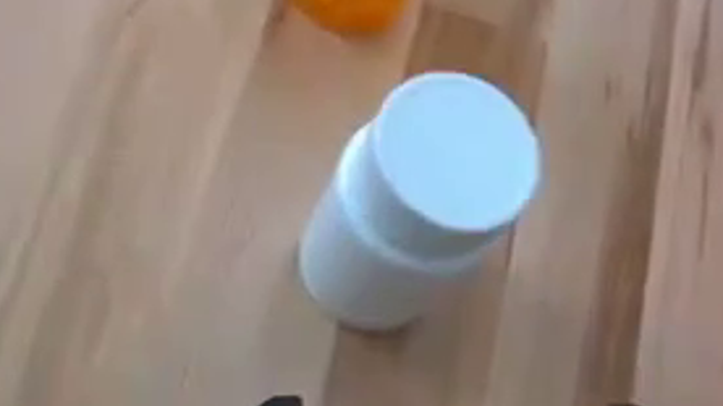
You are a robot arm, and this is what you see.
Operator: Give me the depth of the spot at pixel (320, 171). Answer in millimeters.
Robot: The camera is 243 millimeters from the spot at pixel (320, 171).
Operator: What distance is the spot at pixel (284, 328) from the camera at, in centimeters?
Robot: That's 22.2 centimeters.
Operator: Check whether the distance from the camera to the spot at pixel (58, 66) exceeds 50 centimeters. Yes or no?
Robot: no
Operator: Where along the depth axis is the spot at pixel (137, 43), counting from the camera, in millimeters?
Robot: Approximately 246 millimeters.
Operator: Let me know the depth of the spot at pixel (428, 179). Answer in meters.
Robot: Roughly 0.168 meters from the viewpoint.
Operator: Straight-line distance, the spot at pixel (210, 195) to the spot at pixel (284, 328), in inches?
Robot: I get 1.6 inches.
